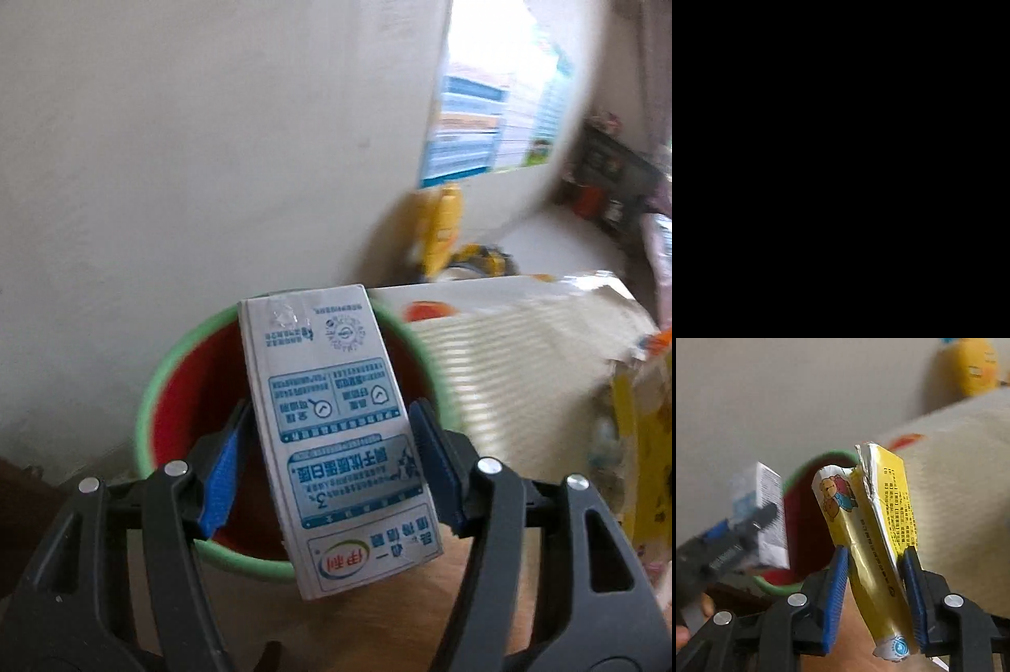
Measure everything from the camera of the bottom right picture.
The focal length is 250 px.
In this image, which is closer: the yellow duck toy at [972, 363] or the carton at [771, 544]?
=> the carton
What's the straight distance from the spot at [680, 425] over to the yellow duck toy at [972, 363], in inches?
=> 30.4 inches
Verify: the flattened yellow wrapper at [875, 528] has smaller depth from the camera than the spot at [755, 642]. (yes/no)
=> no
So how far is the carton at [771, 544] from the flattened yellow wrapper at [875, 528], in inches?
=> 5.5 inches
